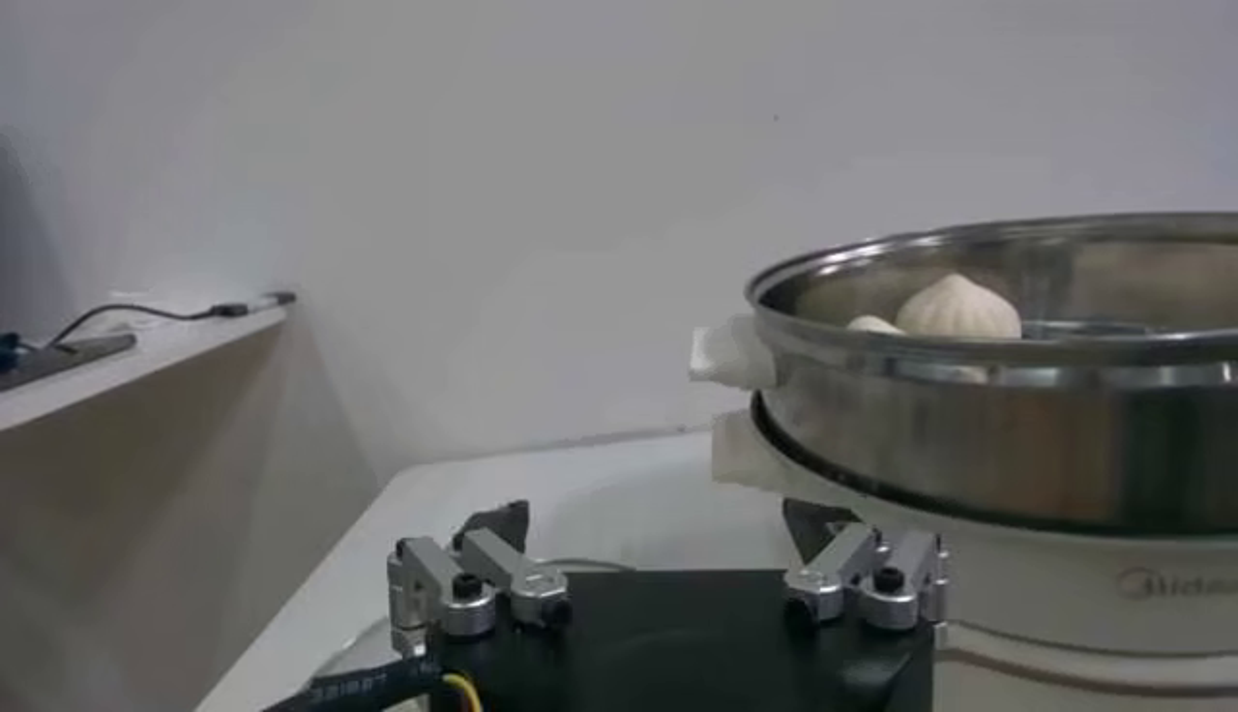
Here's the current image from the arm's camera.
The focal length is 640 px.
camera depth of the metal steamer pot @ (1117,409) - 20.6 centimetres
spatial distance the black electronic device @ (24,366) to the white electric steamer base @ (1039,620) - 68.2 centimetres
